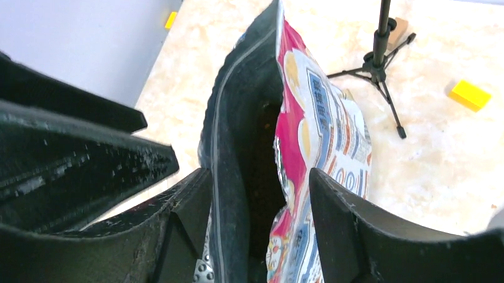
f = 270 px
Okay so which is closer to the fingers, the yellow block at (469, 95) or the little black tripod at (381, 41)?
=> little black tripod
